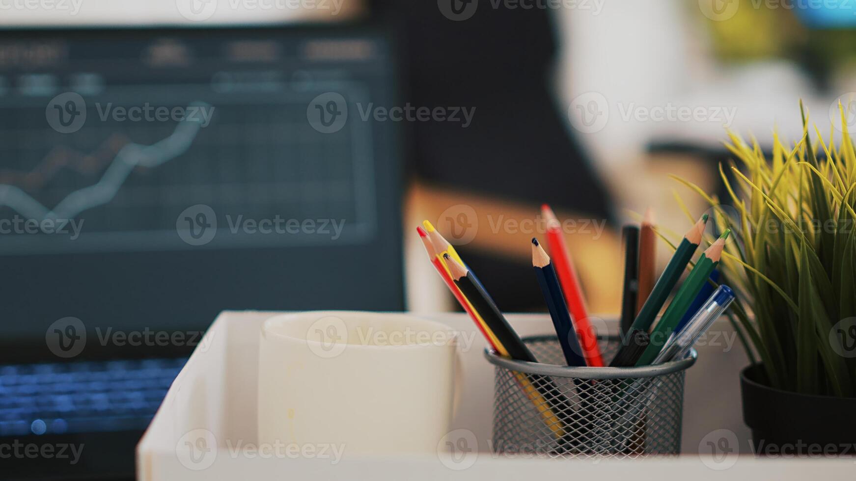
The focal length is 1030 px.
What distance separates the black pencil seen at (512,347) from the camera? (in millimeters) I'd estimate 438 millimeters.
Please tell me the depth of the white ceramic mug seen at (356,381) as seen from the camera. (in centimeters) Around 41.8 centimeters.
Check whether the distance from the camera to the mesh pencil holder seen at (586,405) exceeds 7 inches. Yep
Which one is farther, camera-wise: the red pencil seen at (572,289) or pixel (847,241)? The red pencil seen at (572,289) is further away.
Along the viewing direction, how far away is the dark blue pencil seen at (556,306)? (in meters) I'd say 0.439 meters.
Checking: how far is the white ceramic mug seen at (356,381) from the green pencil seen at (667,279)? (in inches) My estimate is 5.3 inches.
